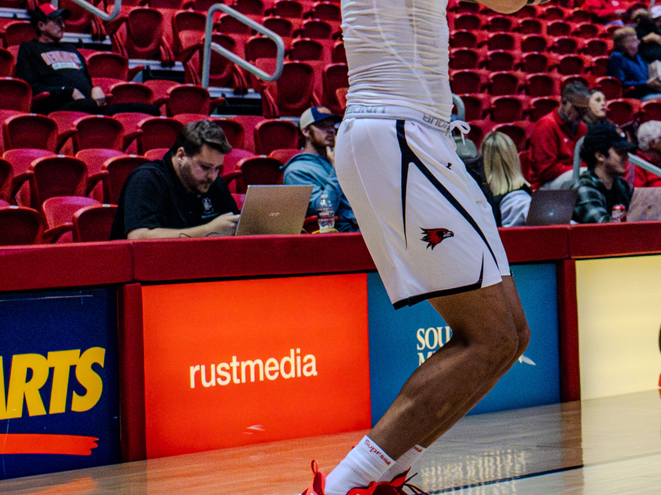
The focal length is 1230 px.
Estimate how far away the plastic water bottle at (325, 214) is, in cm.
502.0
